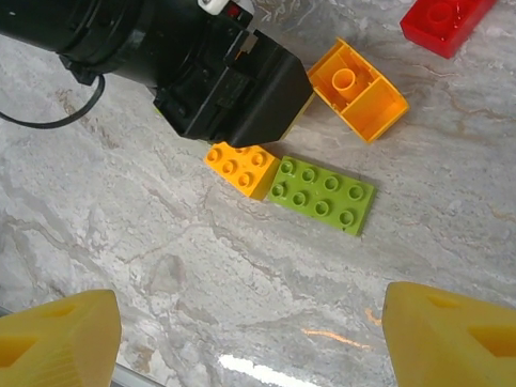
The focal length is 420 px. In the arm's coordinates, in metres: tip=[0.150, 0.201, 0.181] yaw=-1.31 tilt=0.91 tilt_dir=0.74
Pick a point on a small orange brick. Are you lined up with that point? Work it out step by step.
Small orange brick: at (241, 167)
Going straight down, the gripper lands at: (406, 295)
Error right in the picture ≈ -0.090 m
Error up in the picture ≈ 0.083 m
Picture right, in the arm's axes = (cos(yaw), sin(yaw)) = (cos(-1.31), sin(-1.31)) = (0.258, -0.966)
Picture up, in the arm's axes = (-sin(yaw), cos(yaw)) = (0.966, 0.258)
Move = error right × picture right + error up × picture up = -0.090 × (0.258, -0.966) + 0.083 × (0.966, 0.258) = (0.057, 0.108) m
Target = tip + move = (0.150, 0.201) + (0.057, 0.108) = (0.207, 0.309) m
Distance to move = √(0.057² + 0.108²) = 0.122 m
Lined up (within 0.02 m)? 0.122 ≥ 0.02, so no
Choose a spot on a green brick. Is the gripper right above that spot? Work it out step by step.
Green brick: at (322, 196)
Going straight down, the gripper lands at: (406, 295)
Error right in the picture ≈ -0.039 m
Error up in the picture ≈ 0.059 m
Picture right, in the arm's axes = (cos(yaw), sin(yaw)) = (cos(-1.31), sin(-1.31)) = (0.258, -0.966)
Picture up, in the arm's axes = (-sin(yaw), cos(yaw)) = (0.966, 0.258)
Move = error right × picture right + error up × picture up = -0.039 × (0.258, -0.966) + 0.059 × (0.966, 0.258) = (0.047, 0.053) m
Target = tip + move = (0.150, 0.201) + (0.047, 0.053) = (0.197, 0.254) m
Distance to move = √(0.047² + 0.053²) = 0.071 m
Lined up (within 0.02 m)? 0.071 ≥ 0.02, so no
